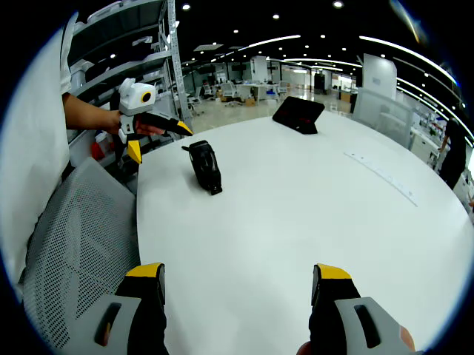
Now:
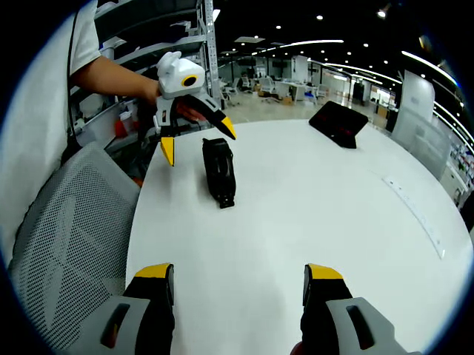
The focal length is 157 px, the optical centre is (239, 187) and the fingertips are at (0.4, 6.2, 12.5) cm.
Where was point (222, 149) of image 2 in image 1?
[205, 148]
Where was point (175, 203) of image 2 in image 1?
[173, 200]
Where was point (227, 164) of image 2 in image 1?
[212, 158]
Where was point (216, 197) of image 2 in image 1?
[207, 188]
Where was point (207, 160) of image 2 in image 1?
[194, 158]
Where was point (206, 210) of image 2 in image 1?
[200, 199]
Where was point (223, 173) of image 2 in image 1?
[210, 166]
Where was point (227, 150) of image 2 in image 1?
[209, 148]
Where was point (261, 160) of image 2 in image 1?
[236, 156]
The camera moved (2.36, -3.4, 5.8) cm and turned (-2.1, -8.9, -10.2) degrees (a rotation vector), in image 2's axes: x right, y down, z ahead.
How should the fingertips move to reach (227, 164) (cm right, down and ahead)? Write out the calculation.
Same point in image 1: (212, 158)
Lens distortion: small
Without the rotation = (212, 158) rotated by (2.1, 8.9, 10.2) degrees = (242, 150)
Shift in x = 242 − 227 = 15 px
Pixels from centre = 242 − 239 = 3 px
Depth = (focal length × move right − pixels from centre × move ahead) / shift = (157 × 2.36 − 3 × 5.8) / 15 = (370.52 − 17.4) / 15 = 353.12 / 15 = 23.5 cm
Right of the camera = (x − centre x) × depth / focal length = (227 − 239) × 23.5 / 157 = -1.8 cm
Down from the camera = (y − centre y) × depth / focal length = (164 − 187) × 23.5 / 157 = -3.4 cm
From the fingertips = (right, down, depth) − fingertips = (-1.8, -3.4, 23.5) − (0.4, 6.2, 12.5) = (-2.2, -9.6, 11.0) cm
Would the fingertips close on that exact spot? no
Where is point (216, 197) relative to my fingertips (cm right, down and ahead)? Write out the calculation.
Same point in image 1: (207, 188)
Lens distortion: too large to triangulate
Estimated depth ≈ 26.7 cm
Right of the camera = (x − centre x) × depth / focal length = (216 − 239) × 26.7 / 157 = -3.9 cm
Down from the camera = (y − centre y) × depth / focal length = (197 − 187) × 26.7 / 157 = 1.7 cm
From the fingertips = (right, down, depth) − fingertips = (-3.9, 1.7, 26.7) − (0.4, 6.2, 12.5) = (-4.3, -4.5, 14.2) cm
Would the fingertips close on that exact spot? no
